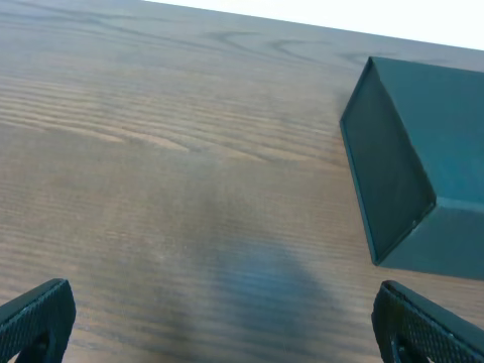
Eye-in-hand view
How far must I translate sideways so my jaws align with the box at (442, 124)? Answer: 16.7 centimeters right
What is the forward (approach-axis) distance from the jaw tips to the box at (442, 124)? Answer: 16.8 centimeters
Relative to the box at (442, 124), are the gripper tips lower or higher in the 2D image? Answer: lower
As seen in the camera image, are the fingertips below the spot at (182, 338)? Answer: no
